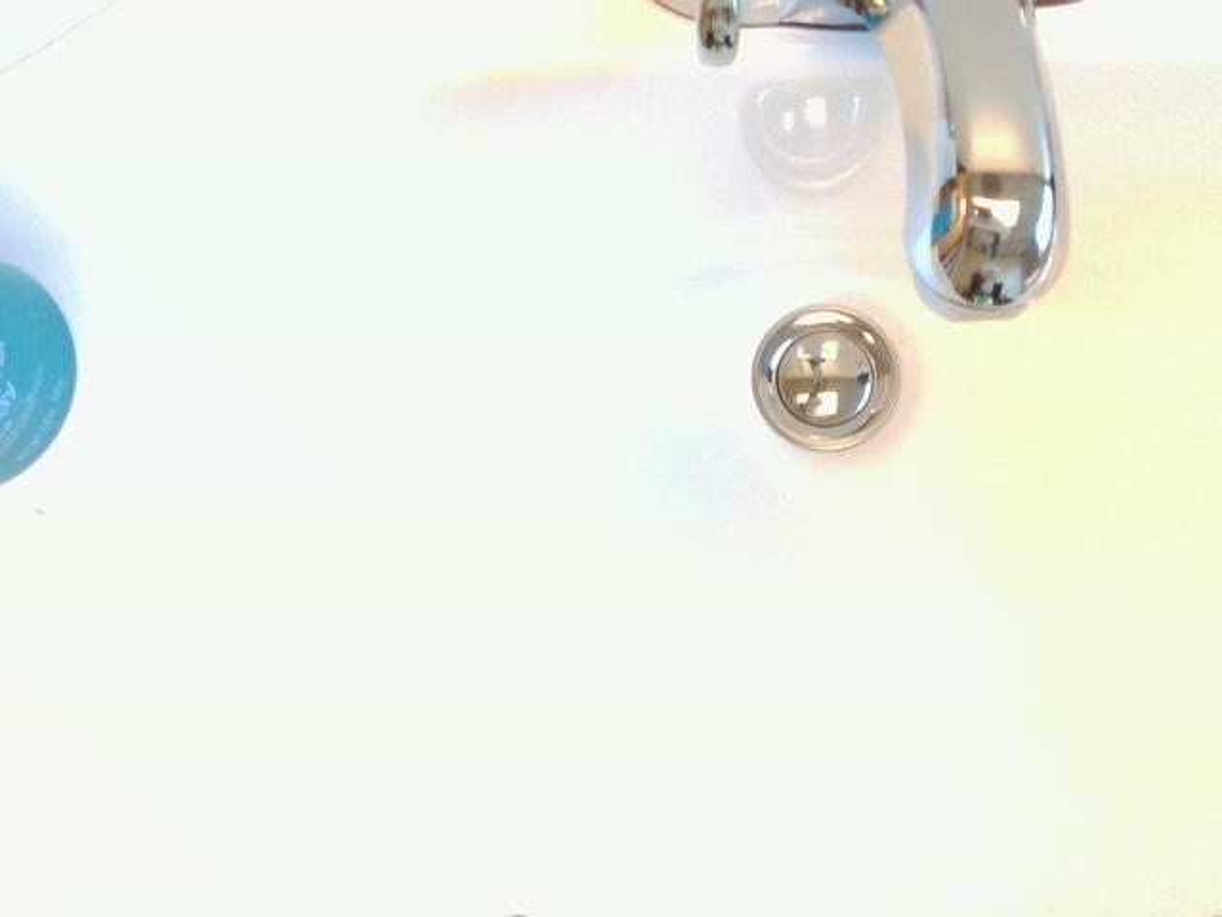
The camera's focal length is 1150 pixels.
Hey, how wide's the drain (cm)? 5.4 centimeters
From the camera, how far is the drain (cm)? 44.6 centimeters
